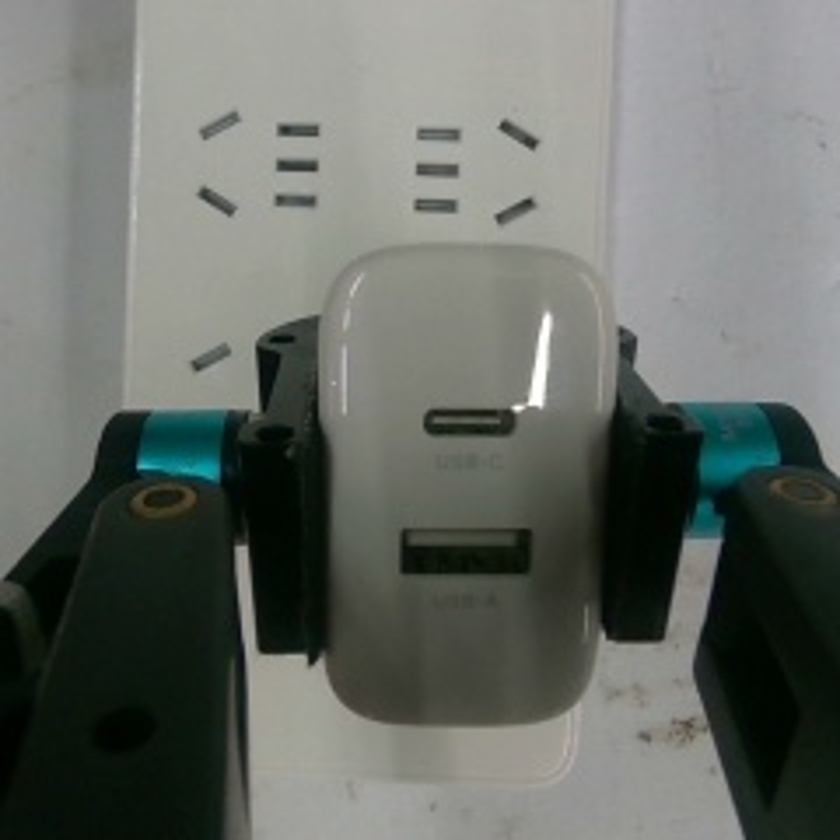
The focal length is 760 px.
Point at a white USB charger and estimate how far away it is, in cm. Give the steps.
Location: (470, 474)
Opposite edges: (467, 246), (467, 722)
Apparent size = 722 − 246 = 476 px
True size ≈ 4.8 cm
Distance from the camera = focal length × true size / apparent size = 760 × 4.8 / 476 = 7.7 cm
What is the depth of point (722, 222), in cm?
16.3
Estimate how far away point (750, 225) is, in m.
0.163
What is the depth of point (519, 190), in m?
0.135
